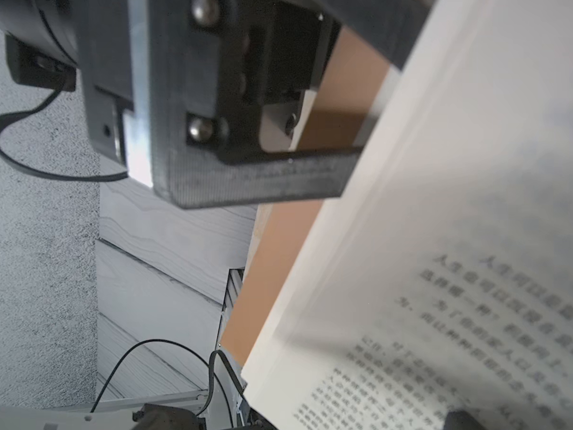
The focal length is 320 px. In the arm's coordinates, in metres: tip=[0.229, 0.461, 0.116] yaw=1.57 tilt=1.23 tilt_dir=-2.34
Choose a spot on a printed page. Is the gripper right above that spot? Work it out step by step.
Printed page: pixel (530, 271)
Going straight down, the gripper lands at: (380, 400)
Offset right in the image ≈ 0.051 m
Offset up in the image ≈ 0.034 m
Image right, in the arm's axes = (cos(yaw), sin(yaw)) = (cos(1.57), sin(1.57)) = (0.001, 1.000)
Image up, in the arm's axes = (-sin(yaw), cos(yaw)) = (-1.000, 0.001)
Move = offset right × image right + offset up × image up = 0.051 × (0.001, 1.000) + 0.034 × (-1.000, 0.001) = (-0.034, 0.051) m
New position = tip + move = (0.229, 0.461) + (-0.034, 0.051) = (0.195, 0.512) m
Length of the move = √((-0.034)² + 0.051²) = 0.061 m
Lined up (within 0.02 m)? 0.061 ≥ 0.02, so no
